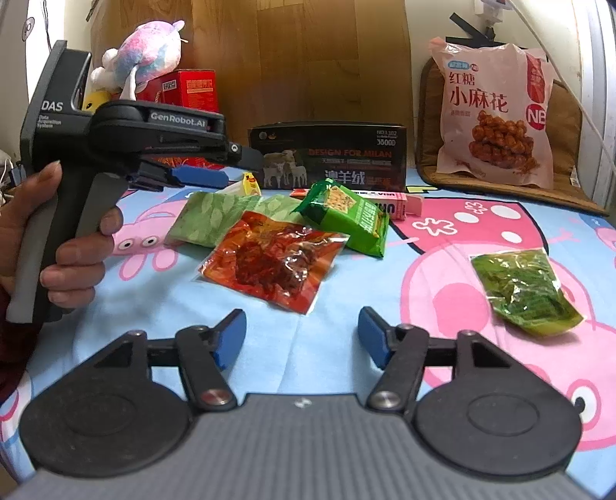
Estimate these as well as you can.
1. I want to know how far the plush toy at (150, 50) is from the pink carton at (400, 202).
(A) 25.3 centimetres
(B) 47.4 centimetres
(B) 47.4 centimetres
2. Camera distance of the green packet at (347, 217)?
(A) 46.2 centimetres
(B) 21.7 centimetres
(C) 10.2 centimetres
(B) 21.7 centimetres
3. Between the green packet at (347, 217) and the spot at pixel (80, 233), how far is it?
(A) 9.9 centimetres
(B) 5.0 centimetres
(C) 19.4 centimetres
(C) 19.4 centimetres
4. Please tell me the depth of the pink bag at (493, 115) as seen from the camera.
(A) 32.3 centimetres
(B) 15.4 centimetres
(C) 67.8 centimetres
(A) 32.3 centimetres
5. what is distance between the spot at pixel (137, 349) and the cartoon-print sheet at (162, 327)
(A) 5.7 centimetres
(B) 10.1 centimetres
(B) 10.1 centimetres
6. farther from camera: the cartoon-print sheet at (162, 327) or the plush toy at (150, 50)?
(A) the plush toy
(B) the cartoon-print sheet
(A) the plush toy
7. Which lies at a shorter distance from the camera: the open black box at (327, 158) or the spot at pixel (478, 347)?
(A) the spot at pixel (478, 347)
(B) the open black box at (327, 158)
(A) the spot at pixel (478, 347)
